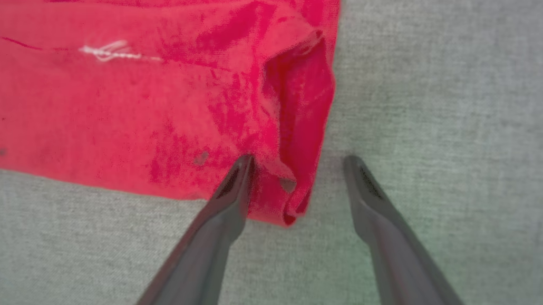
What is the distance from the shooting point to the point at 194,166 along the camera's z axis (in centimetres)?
10.3

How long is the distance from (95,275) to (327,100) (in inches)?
4.96

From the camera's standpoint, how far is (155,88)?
0.330ft

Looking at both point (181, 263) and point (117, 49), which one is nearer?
point (181, 263)

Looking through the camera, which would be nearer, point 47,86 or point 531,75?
point 531,75

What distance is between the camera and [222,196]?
0.084 metres

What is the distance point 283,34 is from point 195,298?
0.082 meters

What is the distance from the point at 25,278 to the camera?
0.127 m

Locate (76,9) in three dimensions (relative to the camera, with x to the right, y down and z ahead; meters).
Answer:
(-0.074, -0.054, 0.100)

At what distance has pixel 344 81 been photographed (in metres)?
0.090

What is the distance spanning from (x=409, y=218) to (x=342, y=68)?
0.063 metres

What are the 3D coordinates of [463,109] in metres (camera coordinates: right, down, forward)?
(0.070, -0.016, 0.087)

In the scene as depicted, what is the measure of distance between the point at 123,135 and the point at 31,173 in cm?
4.8

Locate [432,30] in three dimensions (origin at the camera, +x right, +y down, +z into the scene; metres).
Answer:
(0.057, -0.043, 0.085)

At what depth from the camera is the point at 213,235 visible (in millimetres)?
73

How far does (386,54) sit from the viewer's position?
0.287 ft

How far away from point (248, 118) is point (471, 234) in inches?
3.82

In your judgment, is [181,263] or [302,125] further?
[302,125]

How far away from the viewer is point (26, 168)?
0.375ft

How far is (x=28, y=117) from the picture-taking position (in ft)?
0.361

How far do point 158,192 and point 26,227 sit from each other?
6.8cm
